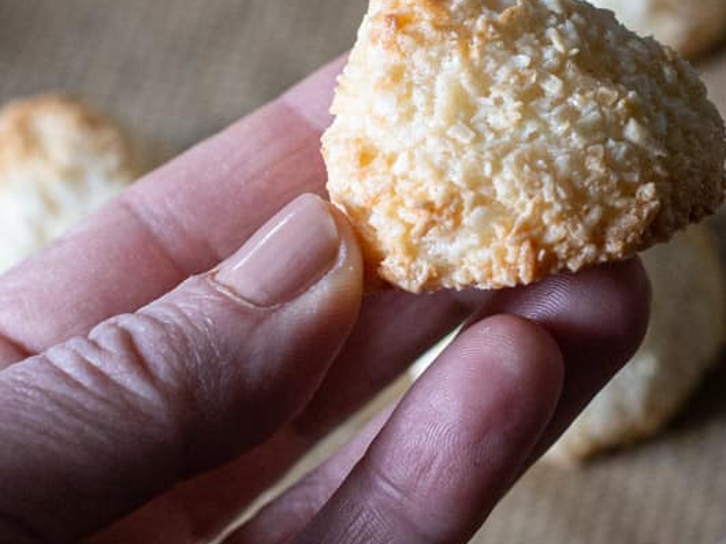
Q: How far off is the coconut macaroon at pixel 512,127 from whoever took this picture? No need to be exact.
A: 231 mm
